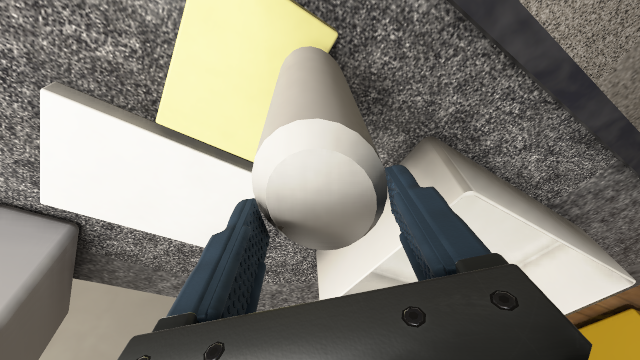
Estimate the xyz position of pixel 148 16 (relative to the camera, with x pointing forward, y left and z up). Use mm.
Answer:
(316, 198, 189)

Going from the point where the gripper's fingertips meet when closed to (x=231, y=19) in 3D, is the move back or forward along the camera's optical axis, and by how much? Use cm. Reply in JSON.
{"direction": "forward", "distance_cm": 14.9}

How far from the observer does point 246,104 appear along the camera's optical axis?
36.6 centimetres

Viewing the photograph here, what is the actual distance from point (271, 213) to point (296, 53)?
0.571 feet

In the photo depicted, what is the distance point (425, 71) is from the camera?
0.380 meters

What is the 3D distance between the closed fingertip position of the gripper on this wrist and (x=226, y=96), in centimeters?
26.8

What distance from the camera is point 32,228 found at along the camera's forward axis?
46.5 cm

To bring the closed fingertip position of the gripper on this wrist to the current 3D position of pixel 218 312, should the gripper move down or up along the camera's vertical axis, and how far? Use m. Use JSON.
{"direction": "down", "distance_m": 0.028}

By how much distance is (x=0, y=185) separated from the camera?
44.9cm

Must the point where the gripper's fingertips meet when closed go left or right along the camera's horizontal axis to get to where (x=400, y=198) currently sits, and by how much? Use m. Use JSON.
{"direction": "right", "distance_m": 0.031}

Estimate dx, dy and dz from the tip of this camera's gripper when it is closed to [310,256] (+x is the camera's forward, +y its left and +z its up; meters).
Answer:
(0.484, 0.024, -0.165)

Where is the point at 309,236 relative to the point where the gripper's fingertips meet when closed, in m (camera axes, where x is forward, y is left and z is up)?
(0.001, 0.008, -0.018)

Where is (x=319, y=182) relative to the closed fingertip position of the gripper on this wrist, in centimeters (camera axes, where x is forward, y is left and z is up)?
(-2.0, 0.3, 1.2)

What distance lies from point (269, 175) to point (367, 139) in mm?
52

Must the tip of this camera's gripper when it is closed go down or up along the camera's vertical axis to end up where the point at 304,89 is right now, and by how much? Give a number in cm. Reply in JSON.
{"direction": "up", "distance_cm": 6.6}

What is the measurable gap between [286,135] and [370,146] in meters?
0.041

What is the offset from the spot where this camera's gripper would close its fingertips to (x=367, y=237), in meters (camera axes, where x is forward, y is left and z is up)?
(0.321, -0.080, -0.086)

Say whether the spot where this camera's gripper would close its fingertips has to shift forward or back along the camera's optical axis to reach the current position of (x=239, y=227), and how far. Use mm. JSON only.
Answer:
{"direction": "back", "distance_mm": 28}

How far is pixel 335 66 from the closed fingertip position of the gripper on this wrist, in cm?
14.7

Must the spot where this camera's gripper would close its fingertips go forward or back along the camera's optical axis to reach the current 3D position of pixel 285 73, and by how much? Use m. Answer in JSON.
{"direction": "forward", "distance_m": 0.060}
